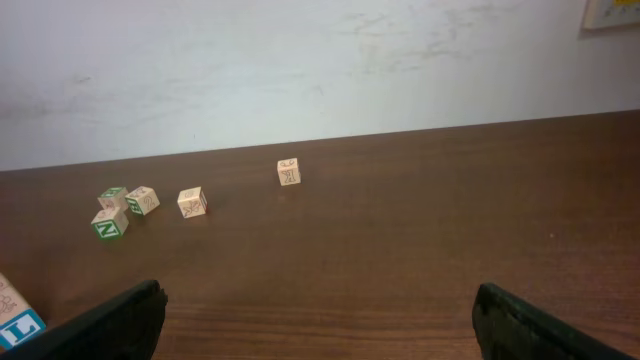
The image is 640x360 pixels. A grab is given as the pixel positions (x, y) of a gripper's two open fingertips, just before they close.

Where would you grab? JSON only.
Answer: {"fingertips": [[177, 211], [213, 203]]}

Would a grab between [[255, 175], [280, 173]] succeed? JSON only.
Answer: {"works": false, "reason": "finger_hits_object"}

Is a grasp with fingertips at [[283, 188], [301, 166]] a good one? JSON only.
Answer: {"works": true}

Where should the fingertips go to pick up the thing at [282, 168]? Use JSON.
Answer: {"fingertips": [[276, 176], [305, 177]]}

